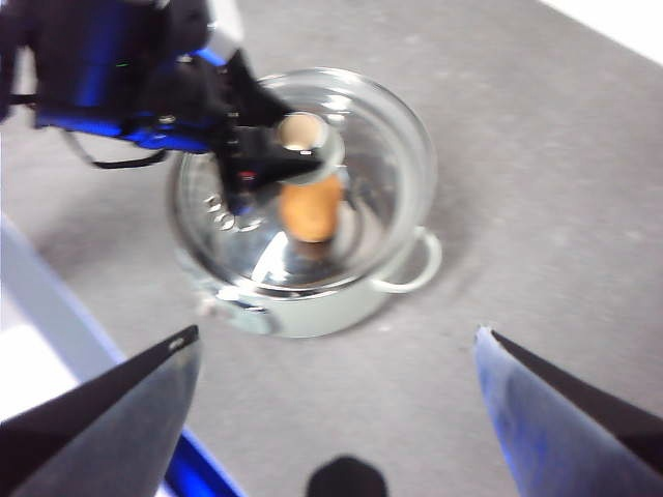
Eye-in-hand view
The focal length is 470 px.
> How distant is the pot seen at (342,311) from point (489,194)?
26.9 cm
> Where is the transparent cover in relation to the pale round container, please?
On top of the container
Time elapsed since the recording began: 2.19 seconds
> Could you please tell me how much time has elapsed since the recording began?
2.19 seconds
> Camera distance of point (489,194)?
58.9 cm
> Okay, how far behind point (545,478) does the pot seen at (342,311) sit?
35.2 cm
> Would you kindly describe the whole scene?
A pale round pot with a see-through lid sits on a grey surface, and a dark robotic arm reaches over it from the upper left. An orange-brown shape shows near the middle of the lid. Parts of a gripper appear along the bottom edge, and there is a white and blue object at the lower left.
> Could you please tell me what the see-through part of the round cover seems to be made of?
It seems to be made of clear glass.
